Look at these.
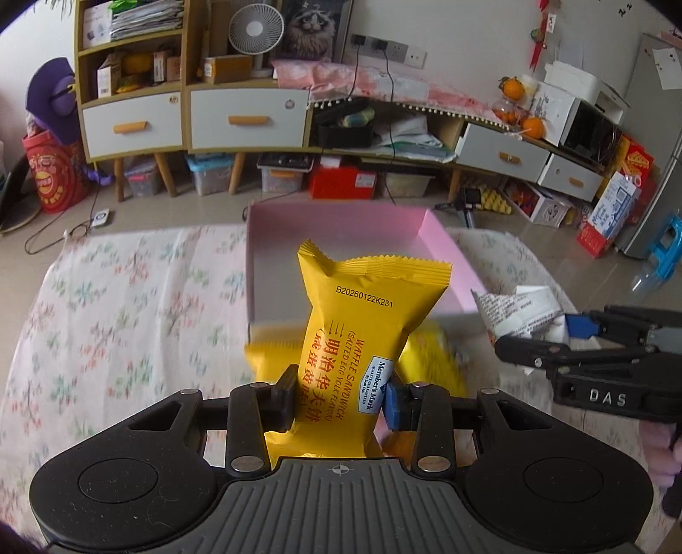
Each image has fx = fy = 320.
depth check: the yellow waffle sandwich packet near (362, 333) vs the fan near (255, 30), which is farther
The fan.
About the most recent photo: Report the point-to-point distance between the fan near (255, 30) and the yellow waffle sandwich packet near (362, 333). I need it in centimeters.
105.8 cm.
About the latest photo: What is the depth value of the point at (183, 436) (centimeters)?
6.7 cm.
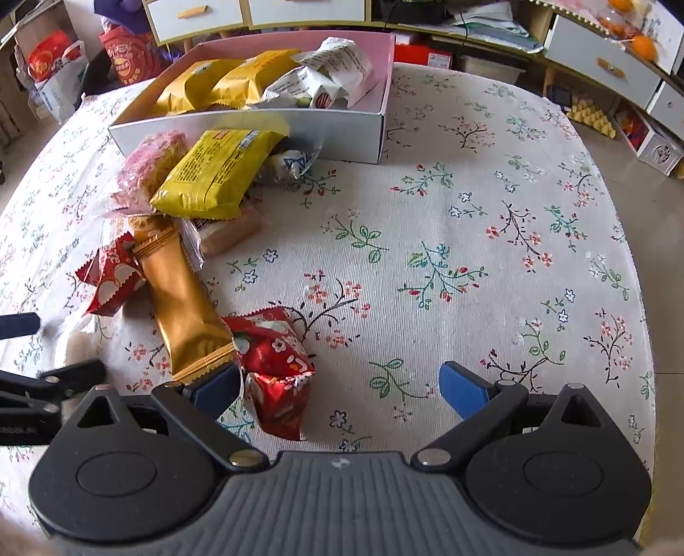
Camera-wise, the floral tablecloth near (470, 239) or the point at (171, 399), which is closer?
The point at (171, 399).
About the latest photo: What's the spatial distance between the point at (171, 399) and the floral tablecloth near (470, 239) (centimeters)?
19.0 cm.
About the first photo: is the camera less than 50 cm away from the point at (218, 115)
Nope.
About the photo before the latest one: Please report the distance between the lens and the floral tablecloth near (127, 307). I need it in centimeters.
29.0 cm.
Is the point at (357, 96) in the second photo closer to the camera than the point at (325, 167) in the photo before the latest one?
Yep.
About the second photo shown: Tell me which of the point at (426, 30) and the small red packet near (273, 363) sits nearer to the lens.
The small red packet near (273, 363).
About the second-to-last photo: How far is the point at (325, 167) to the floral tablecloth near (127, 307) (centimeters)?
88.8 cm.
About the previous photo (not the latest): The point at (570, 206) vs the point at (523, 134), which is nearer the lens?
The point at (523, 134).
